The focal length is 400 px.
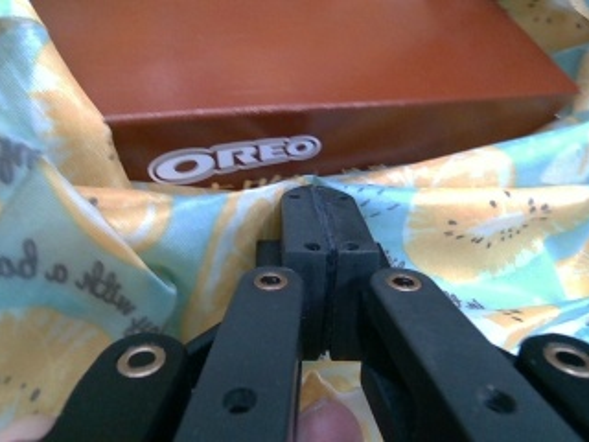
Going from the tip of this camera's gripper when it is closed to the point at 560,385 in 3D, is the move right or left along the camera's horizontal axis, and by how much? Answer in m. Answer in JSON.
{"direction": "right", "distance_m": 0.029}

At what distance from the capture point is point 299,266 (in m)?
0.084

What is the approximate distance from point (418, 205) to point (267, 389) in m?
0.087

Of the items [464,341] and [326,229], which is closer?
[464,341]

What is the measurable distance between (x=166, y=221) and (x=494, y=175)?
0.120 metres

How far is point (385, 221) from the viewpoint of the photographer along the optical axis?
0.411ft

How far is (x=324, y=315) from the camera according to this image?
0.283ft

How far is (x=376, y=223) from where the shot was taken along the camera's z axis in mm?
125

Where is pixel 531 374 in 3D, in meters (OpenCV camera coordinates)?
(0.034, 0.022, 0.058)

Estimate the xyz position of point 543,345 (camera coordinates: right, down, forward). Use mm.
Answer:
(40, 20, 64)

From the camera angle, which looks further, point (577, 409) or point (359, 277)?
point (359, 277)

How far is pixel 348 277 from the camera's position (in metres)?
0.083

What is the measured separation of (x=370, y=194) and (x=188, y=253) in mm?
56

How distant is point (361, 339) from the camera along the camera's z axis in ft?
0.270

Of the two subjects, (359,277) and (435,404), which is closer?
(435,404)

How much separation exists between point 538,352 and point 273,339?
1.59 inches

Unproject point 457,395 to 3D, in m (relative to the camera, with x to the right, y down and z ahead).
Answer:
(0.021, 0.022, 0.051)

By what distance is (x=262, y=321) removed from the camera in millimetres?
66

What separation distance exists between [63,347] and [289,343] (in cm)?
5.8

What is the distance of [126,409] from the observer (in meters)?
0.052

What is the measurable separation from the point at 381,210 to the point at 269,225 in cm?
3.6

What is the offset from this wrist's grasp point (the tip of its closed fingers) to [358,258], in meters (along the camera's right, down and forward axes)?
(0.005, 0.006, -0.028)

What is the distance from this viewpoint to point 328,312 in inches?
3.43

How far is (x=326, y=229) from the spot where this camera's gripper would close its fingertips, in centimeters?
1.9
